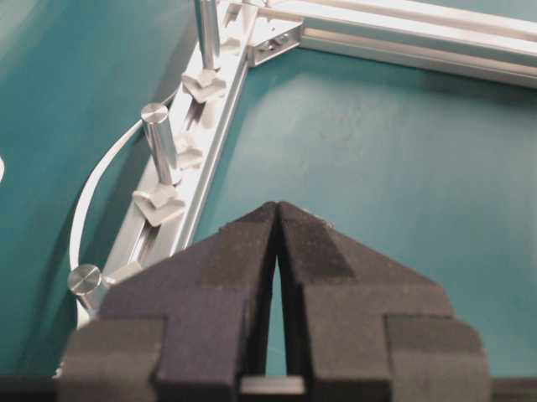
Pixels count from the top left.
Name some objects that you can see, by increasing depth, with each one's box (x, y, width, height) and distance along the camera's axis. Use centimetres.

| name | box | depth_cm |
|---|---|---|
| silver metal cylinder | [68, 265, 41, 47] | 19.3 |
| silver metal cylinder | [141, 103, 40, 82] | 23.6 |
| aluminum profile rail | [103, 2, 155, 274] | 25.7 |
| white plastic holder | [133, 183, 52, 44] | 26.2 |
| white plastic holder | [175, 131, 29, 39] | 28.2 |
| white cable | [69, 91, 107, 180] | 28.7 |
| silver metal cylinder | [194, 0, 26, 70] | 29.4 |
| white plastic holder | [182, 69, 45, 35] | 30.1 |
| white plastic holder | [220, 21, 22, 33] | 32.7 |
| aluminum profile rail | [259, 0, 278, 88] | 32.8 |

